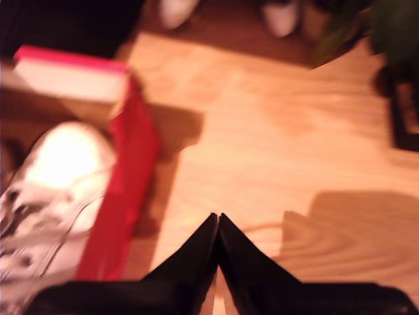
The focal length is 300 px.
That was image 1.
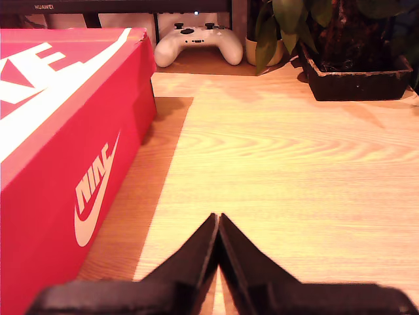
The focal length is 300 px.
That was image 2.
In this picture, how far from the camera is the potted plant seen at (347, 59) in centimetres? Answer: 45.0
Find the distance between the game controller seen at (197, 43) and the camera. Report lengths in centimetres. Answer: 53.5
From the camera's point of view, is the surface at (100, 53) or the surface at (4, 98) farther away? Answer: surface at (100, 53)
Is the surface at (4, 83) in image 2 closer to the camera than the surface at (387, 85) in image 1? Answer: yes
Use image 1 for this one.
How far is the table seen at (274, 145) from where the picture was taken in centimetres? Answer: 30.1
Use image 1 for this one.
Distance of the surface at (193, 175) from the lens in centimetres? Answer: 29.1
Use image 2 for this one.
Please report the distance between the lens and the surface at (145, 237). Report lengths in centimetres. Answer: 25.8
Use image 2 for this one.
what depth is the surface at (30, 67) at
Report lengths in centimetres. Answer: 28.8
